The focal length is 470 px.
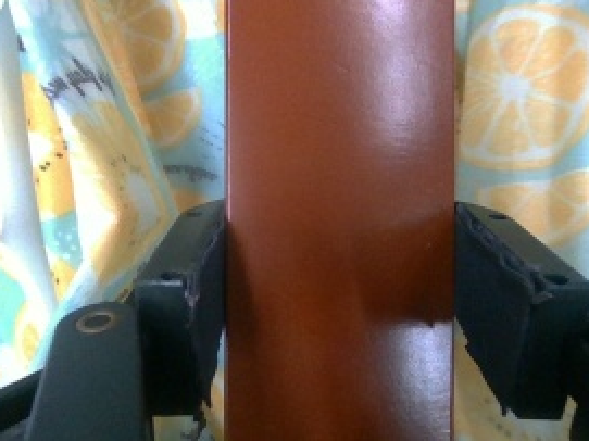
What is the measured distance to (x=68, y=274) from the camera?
151 mm

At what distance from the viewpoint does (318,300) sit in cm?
8.5

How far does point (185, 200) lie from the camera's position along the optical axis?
0.174 m

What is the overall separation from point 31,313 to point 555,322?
0.148 metres

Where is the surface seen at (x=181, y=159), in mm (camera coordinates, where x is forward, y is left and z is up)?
(174, 42, 23)

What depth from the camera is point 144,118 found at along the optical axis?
0.558 ft

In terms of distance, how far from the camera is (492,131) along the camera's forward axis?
140mm

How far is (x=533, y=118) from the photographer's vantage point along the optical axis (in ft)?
0.437

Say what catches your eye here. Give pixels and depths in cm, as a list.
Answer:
- orange-print cloth (550, 87): 13.2 cm
- box (337, 174): 8.7 cm

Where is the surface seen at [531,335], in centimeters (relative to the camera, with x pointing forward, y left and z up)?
(6.8, -3.4, -1.6)

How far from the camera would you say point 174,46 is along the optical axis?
17.4 centimetres

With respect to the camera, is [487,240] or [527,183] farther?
[527,183]

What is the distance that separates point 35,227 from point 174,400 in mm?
108

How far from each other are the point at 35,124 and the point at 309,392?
0.399ft

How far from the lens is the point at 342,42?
0.089 m

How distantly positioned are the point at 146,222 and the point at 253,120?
0.107 feet

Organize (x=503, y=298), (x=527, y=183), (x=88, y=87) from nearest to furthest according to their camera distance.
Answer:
(x=503, y=298), (x=88, y=87), (x=527, y=183)

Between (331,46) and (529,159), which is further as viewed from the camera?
(529,159)
